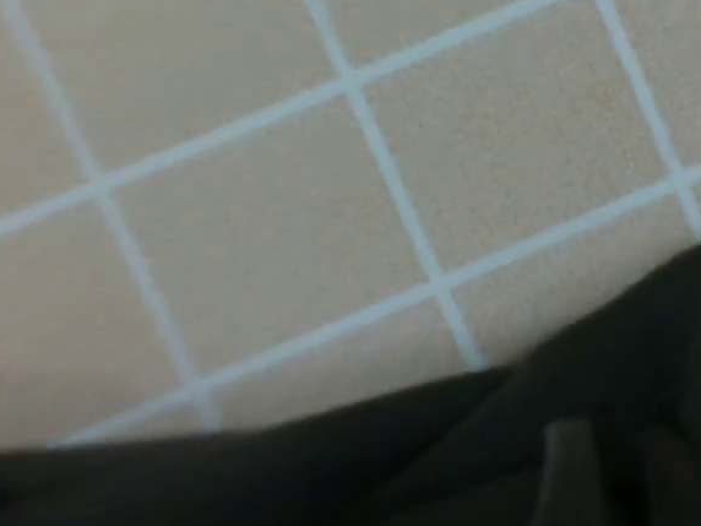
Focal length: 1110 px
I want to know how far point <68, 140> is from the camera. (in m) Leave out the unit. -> 0.212
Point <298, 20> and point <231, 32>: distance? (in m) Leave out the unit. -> 0.013
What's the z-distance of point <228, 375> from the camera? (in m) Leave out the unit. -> 0.215
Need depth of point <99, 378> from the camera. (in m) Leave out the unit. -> 0.216
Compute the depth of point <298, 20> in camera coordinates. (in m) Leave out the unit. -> 0.208
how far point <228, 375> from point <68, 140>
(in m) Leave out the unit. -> 0.053
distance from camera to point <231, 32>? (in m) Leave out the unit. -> 0.209
